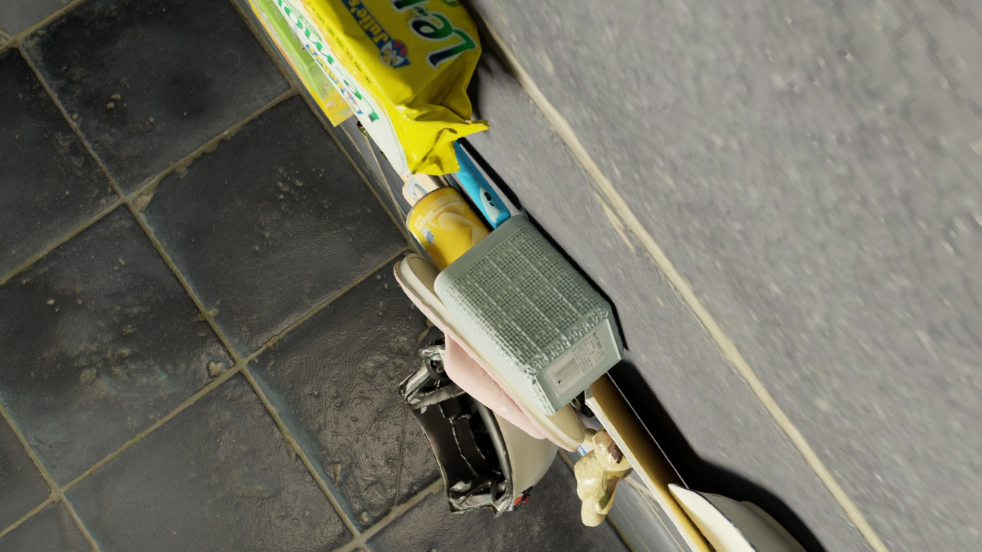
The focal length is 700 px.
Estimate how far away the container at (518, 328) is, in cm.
52.3
